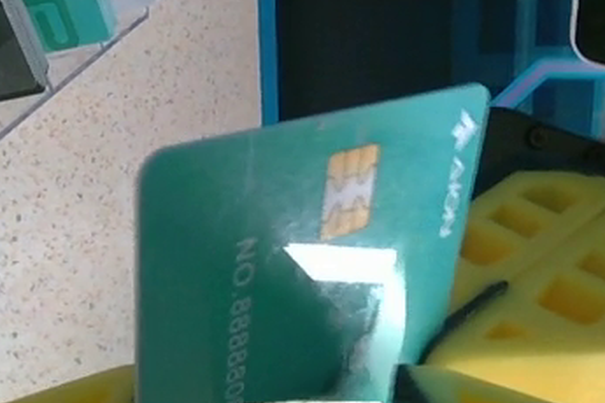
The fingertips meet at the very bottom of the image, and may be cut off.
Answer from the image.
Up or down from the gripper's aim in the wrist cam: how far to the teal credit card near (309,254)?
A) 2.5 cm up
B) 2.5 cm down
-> A)
